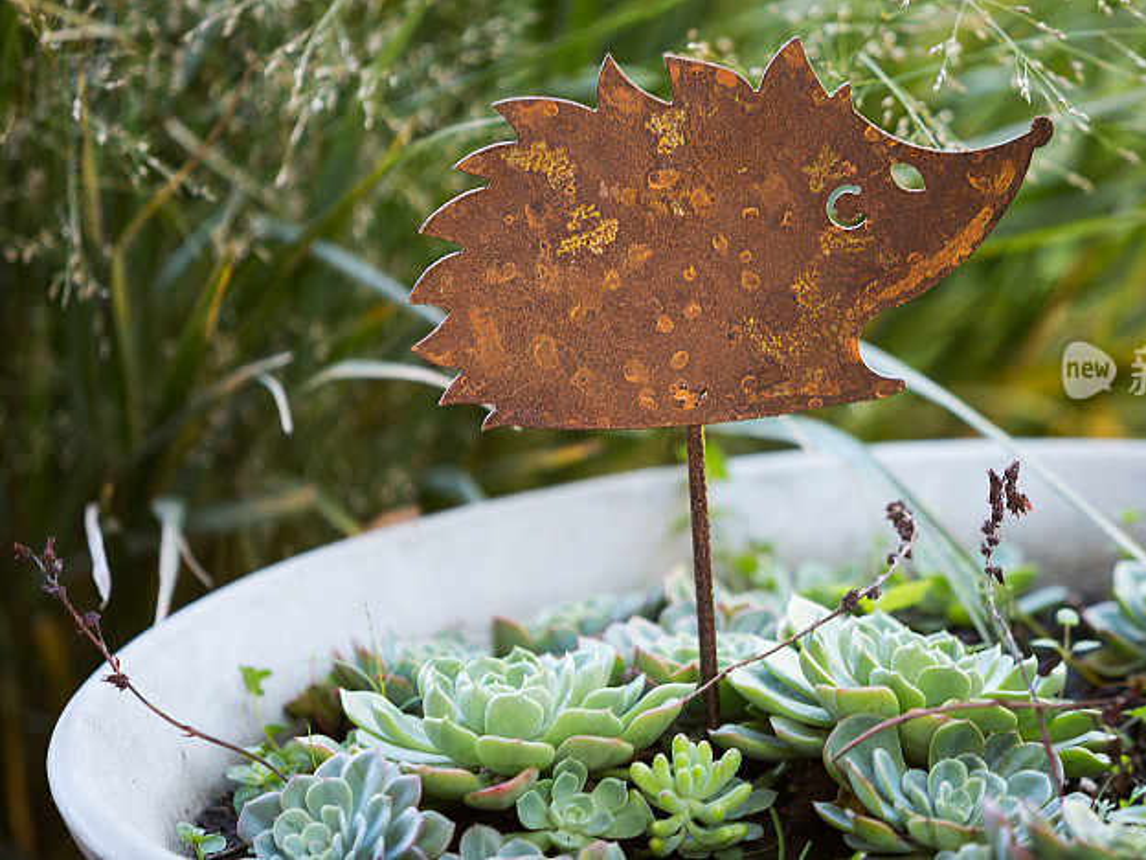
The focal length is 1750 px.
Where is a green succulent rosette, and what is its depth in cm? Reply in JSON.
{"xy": [895, 691], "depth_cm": 44.7}
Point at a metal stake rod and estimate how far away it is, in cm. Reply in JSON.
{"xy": [702, 568], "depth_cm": 46.3}
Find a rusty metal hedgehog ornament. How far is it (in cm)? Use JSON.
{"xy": [693, 254], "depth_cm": 45.6}
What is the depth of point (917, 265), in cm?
46.0
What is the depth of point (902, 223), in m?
0.457
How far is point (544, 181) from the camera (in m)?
0.449
